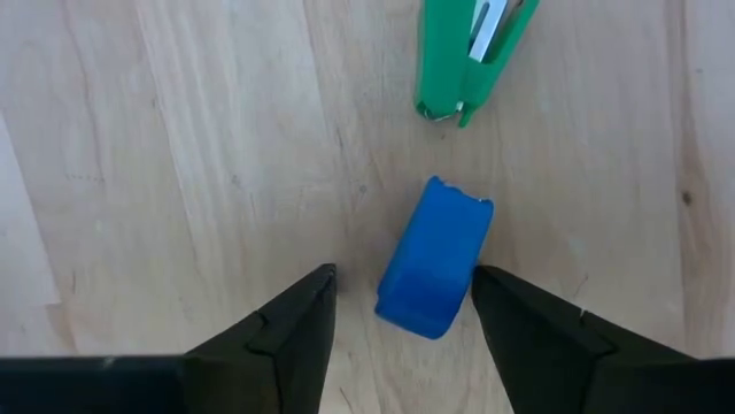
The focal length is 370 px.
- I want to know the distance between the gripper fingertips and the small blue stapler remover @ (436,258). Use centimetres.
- 2.3 cm
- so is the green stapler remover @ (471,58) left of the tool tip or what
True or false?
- false
